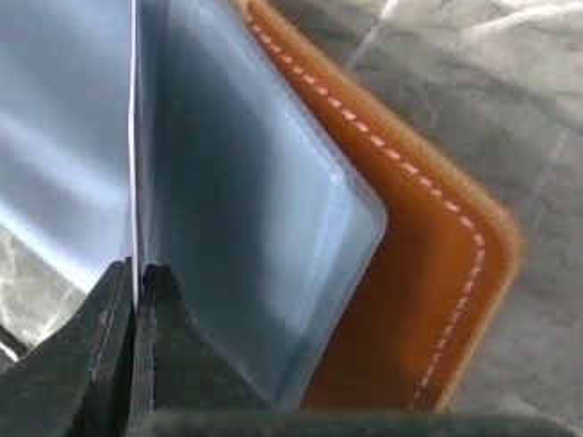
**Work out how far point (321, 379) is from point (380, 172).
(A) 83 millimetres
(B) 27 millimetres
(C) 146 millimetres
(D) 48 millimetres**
(D)

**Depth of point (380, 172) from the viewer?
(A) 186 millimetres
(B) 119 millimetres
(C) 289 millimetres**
(B)

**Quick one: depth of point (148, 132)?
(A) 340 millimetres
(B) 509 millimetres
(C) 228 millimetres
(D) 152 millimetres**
(D)

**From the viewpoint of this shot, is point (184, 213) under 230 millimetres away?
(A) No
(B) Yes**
(B)

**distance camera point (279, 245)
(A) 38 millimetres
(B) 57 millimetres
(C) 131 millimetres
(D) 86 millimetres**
(C)

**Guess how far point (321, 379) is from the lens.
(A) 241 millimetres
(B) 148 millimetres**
(B)

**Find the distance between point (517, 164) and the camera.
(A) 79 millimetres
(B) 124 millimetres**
(B)

